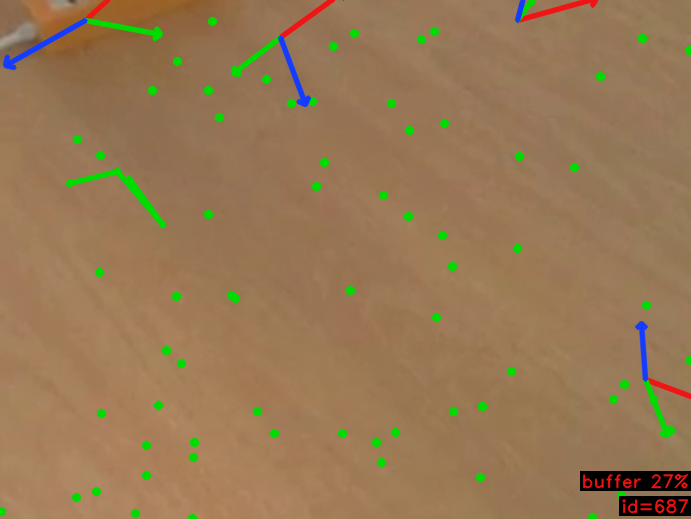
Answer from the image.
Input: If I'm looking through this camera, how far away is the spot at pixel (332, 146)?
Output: 68.7 centimeters.
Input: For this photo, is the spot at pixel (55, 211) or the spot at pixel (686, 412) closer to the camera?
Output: The spot at pixel (686, 412).
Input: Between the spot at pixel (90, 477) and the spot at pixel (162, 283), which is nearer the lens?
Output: The spot at pixel (90, 477).
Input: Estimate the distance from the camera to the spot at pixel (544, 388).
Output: 57.0 centimeters.
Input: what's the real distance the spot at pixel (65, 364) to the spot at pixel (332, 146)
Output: 22.4 centimeters.
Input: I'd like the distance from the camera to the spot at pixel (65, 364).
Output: 58.0 centimeters.
